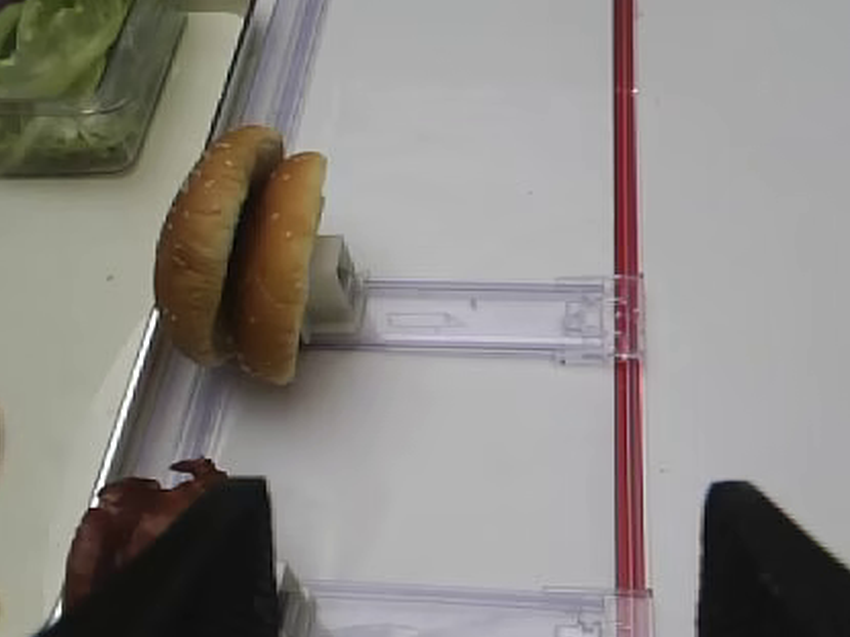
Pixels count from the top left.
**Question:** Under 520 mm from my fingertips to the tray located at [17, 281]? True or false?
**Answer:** True.

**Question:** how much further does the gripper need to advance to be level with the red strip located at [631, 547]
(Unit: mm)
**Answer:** 189 mm.

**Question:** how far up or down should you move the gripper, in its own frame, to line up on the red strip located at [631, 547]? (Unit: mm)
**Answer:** Down by 140 mm.

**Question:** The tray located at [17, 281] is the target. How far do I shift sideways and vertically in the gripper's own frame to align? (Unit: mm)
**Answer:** Left by 201 mm, down by 86 mm.

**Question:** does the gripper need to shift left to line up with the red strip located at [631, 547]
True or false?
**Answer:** False.

